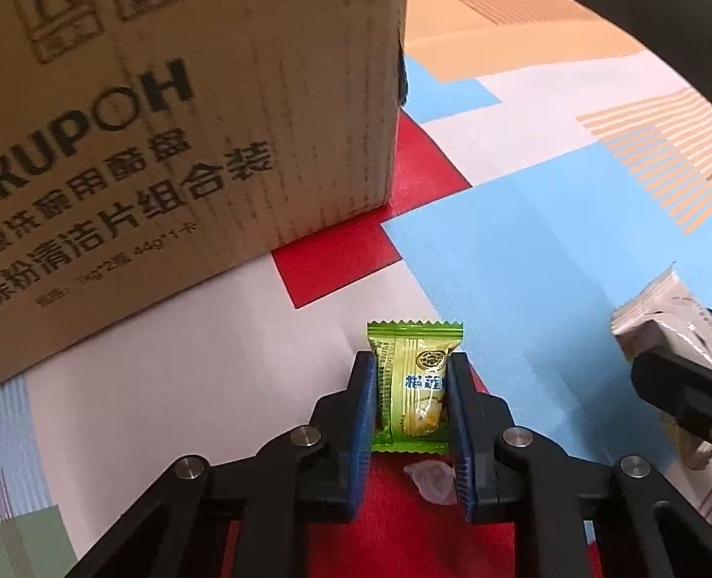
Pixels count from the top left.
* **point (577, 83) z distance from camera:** 21.7 cm
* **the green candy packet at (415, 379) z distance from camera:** 11.8 cm
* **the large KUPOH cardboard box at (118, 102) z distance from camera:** 7.3 cm
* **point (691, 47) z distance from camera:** 26.8 cm
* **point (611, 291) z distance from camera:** 14.4 cm
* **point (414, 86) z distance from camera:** 21.0 cm
